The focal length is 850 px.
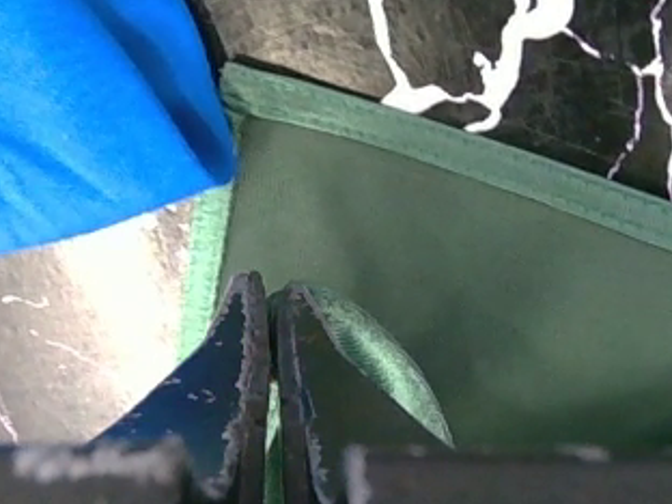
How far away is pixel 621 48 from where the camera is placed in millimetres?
144

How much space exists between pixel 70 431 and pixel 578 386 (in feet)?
0.425

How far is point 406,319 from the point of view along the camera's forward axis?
17.9 cm

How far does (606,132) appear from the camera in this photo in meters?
0.151

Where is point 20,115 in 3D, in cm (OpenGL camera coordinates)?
(-5.9, 2.6, -15.3)

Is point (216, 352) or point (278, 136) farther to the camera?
point (278, 136)

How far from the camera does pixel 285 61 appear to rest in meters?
0.161

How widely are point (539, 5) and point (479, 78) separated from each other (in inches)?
0.65

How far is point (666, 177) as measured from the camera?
15.2 centimetres

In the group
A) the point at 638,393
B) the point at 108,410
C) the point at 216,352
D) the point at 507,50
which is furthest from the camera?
the point at 108,410

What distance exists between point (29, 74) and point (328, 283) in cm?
7.3

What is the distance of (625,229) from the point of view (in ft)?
0.516

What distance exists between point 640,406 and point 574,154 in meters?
0.054

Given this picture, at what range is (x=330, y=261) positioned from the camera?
176mm

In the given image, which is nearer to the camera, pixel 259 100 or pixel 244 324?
pixel 244 324

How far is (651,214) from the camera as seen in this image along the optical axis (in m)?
0.154

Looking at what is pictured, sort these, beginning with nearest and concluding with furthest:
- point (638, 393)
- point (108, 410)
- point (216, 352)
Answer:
point (216, 352)
point (638, 393)
point (108, 410)

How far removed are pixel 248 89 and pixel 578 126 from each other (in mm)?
62

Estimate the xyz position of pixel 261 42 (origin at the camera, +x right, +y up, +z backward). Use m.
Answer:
(-0.014, 0.041, -0.160)

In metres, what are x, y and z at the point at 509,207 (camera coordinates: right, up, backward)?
(0.033, 0.009, -0.161)

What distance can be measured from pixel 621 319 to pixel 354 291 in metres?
0.052

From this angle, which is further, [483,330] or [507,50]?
[483,330]

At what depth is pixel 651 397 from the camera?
0.559 ft
